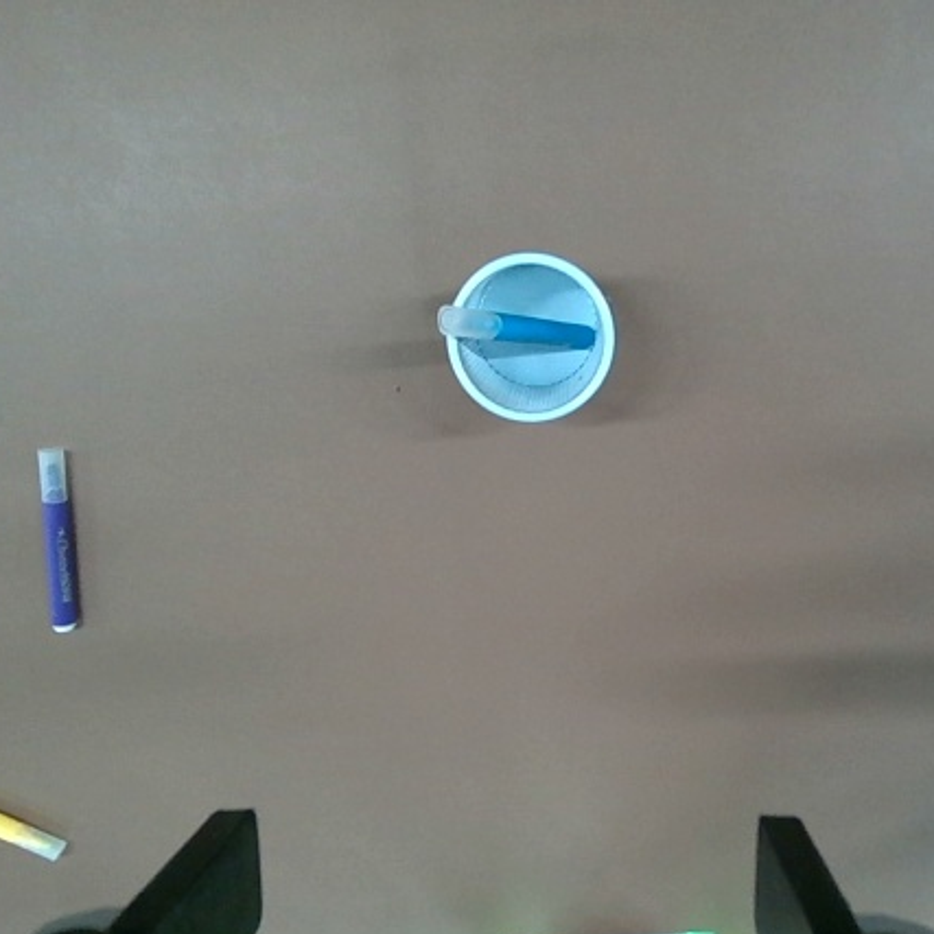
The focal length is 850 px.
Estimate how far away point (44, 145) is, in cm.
51.5
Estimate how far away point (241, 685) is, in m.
0.624
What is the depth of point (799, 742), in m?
0.641
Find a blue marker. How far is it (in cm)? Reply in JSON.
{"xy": [57, 523], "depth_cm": 57.7}
